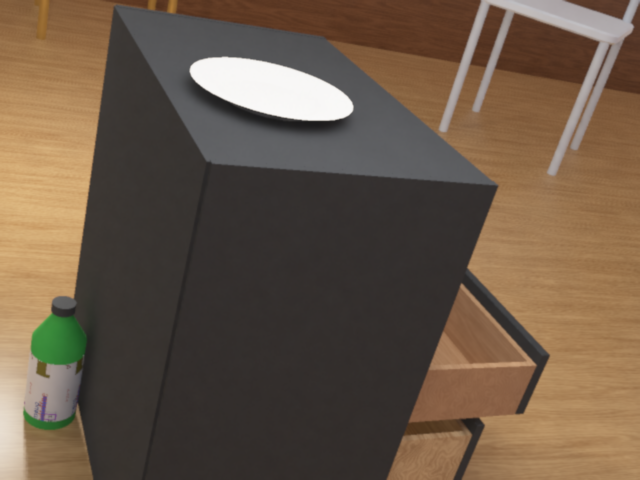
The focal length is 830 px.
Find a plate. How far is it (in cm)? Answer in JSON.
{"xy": [271, 89], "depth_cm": 87.9}
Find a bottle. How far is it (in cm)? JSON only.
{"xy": [55, 368], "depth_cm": 106.4}
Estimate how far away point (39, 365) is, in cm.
106.5
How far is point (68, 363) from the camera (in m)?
1.069
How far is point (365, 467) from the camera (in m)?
0.947
